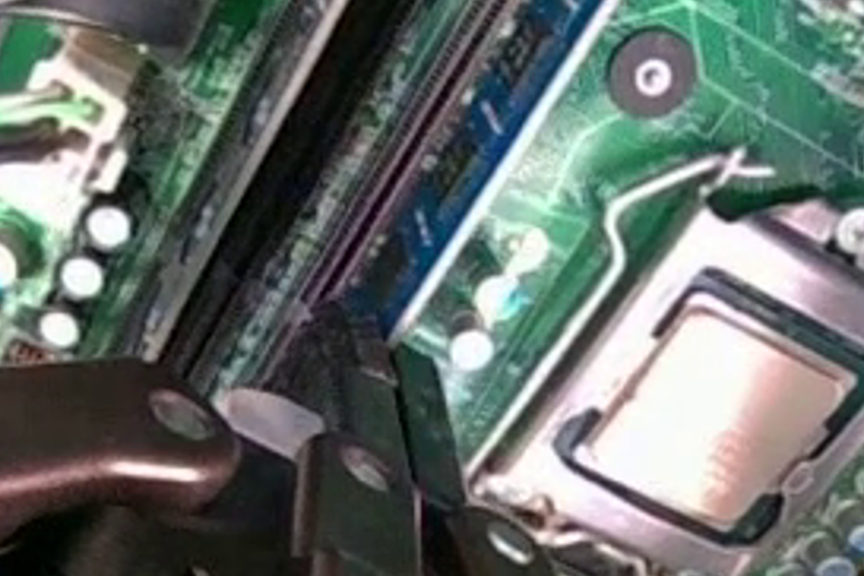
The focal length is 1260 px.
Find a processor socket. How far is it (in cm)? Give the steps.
Location: (720, 406)
Edge pixels: (586, 537), (832, 252)
Size in pixels = √((832 - 586)² + (537 - 252)²) = 376 px
Physical size ≈ 5.7 cm
Depth = focal length × physical size / size in pixels = 1260 × 5.7 / 376 = 19.1 cm
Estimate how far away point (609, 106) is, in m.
0.172
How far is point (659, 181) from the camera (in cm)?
17.5
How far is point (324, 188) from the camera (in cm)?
17.7
